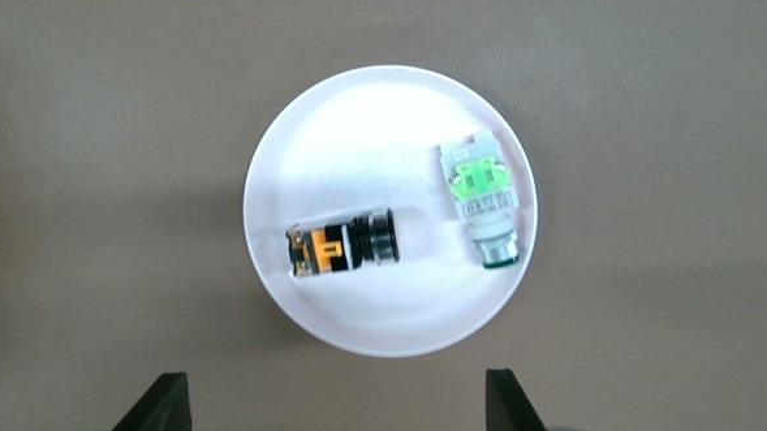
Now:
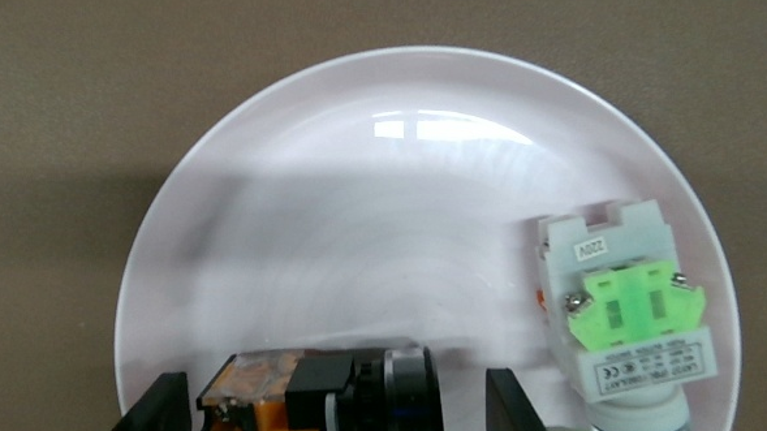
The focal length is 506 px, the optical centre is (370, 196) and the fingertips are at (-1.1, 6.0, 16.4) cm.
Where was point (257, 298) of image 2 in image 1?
[307, 195]
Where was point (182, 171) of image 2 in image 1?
[267, 137]
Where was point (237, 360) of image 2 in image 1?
[300, 222]
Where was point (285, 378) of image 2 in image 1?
[324, 223]
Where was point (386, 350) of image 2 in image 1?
[370, 212]
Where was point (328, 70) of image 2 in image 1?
[332, 81]
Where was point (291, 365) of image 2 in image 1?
[326, 221]
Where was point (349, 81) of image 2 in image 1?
[343, 85]
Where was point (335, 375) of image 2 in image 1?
[346, 219]
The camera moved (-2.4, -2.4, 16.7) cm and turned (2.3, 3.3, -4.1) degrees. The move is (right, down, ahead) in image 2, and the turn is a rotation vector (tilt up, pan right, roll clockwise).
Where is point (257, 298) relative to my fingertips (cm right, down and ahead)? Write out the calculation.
Match in image 1: (307, 195)
Lens distortion: small
Corrected for the turn = (307, 195) rotated by (-2.3, -3.3, 4.1) degrees = (277, 210)
Disparity in y = 210 − 298 = -88 px
Pixels from centre = 210 − 196 = 14 px
Depth = (focal length × move down − pixels from centre × move ahead) ÷ disparity = (506 × (-2.4) − 14 × 16.7) ÷ (-88) = (-1214.4 − 233.8) ÷ (-88) = -1448.2 ÷ (-88) = 16.5 cm
Right of the camera = (x − centre x) × depth ÷ focal length = (257 − 370) × 16.5 ÷ 506 = -3.7 cm
Down from the camera = (y − centre y) × depth ÷ focal length = (298 − 196) × 16.5 ÷ 506 = 3.3 cm
Offset = (right, down, depth) − fingertips = (-3.7, 3.3, 16.5) − (-1.1, 6.0, 16.4) = (-2.6, -2.7, 0.1) cm
If I closed now, would that point be between the fingertips? no
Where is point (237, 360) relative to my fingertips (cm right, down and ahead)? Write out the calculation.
Match in image 1: (300, 222)
Lens distortion: small
Corrected for the turn = (300, 222) rotated by (-2.3, -3.3, 4.1) degrees = (267, 237)
Disparity in y = 237 − 360 = -123 px
Pixels from centre = 237 − 196 = 41 px
Depth = (focal length × move down − pixels from centre × move ahead) ÷ disparity = (506 × (-2.4) − 41 × 16.7) ÷ (-123) = (-1214.4 − 684.7) ÷ (-123) = -1899.1 ÷ (-123) = 15.4 cm
Right of the camera = (x − centre x) × depth ÷ focal length = (237 − 370) × 15.4 ÷ 506 = -4.0 cm
Down from the camera = (y − centre y) × depth ÷ focal length = (360 − 196) × 15.4 ÷ 506 = 5.0 cm
Offset = (right, down, depth) − fingertips = (-4.0, 5.0, 15.4) − (-1.1, 6.0, 16.4) = (-2.9, -1.0, -1.0) cm
If I closed now, would that point be between the fingertips? maybe
